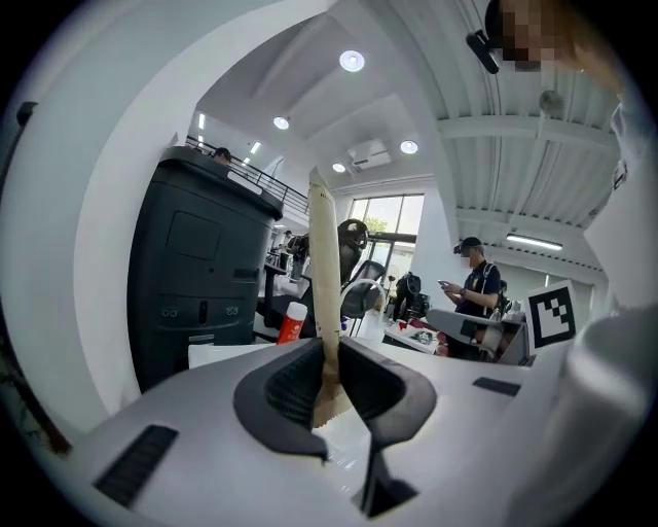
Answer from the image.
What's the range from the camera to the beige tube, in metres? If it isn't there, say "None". That's 0.1 m.
